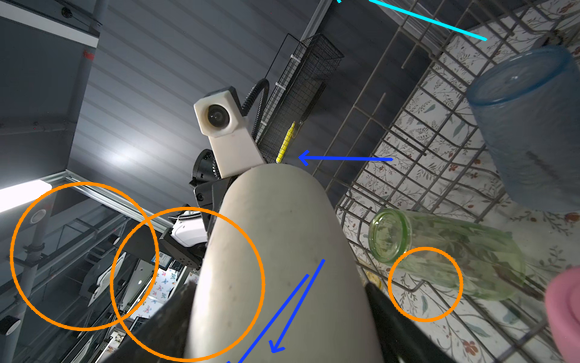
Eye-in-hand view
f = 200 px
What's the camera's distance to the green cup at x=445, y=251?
Depth: 21.1 centimetres.
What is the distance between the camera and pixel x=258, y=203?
It's roughly 8.7 centimetres from the lens.
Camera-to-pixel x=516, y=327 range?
The depth is 23.2 centimetres.
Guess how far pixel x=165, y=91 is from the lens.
Close to 68.2 centimetres.
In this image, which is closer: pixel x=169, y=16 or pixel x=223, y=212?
Pixel x=223, y=212, it seems.
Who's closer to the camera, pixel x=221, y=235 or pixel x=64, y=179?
Pixel x=221, y=235 is nearer.
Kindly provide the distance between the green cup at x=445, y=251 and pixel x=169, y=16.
About 84.2 centimetres.
